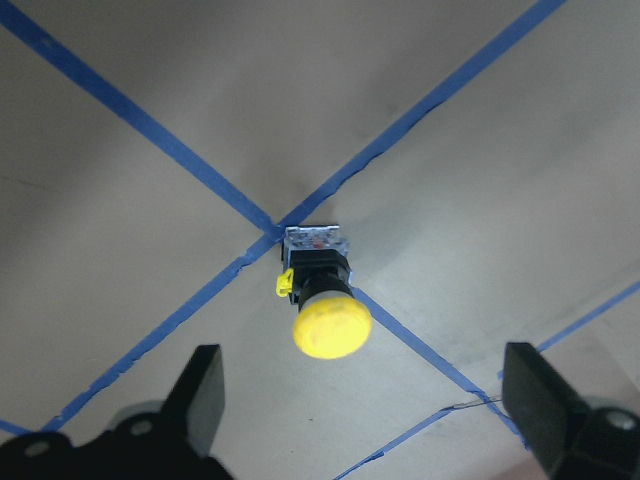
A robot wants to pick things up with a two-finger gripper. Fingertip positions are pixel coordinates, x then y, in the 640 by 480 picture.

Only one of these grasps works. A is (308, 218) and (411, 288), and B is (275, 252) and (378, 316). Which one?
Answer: B

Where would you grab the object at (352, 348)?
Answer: [[268, 306], [379, 277]]

